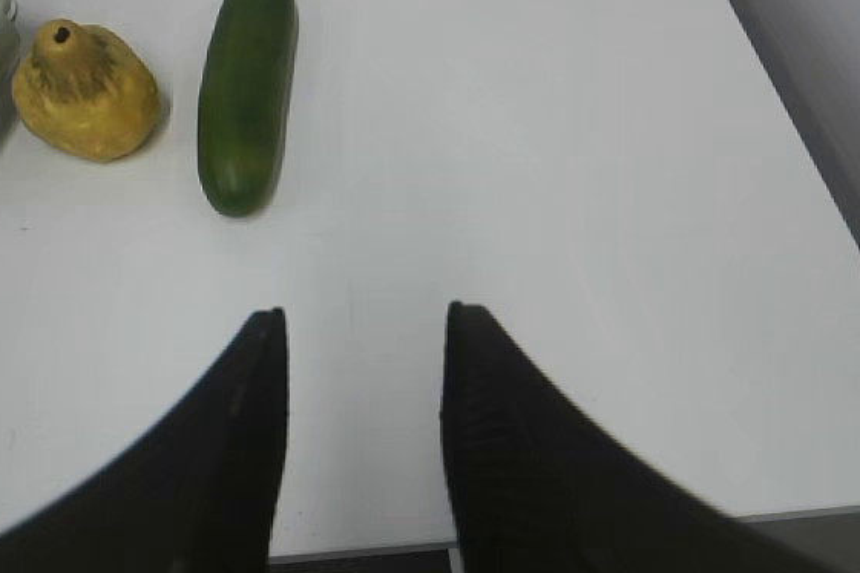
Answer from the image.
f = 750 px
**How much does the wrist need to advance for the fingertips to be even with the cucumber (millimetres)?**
296 millimetres

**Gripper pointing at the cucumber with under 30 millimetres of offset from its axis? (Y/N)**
N

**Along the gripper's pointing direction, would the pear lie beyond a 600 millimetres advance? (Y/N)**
N

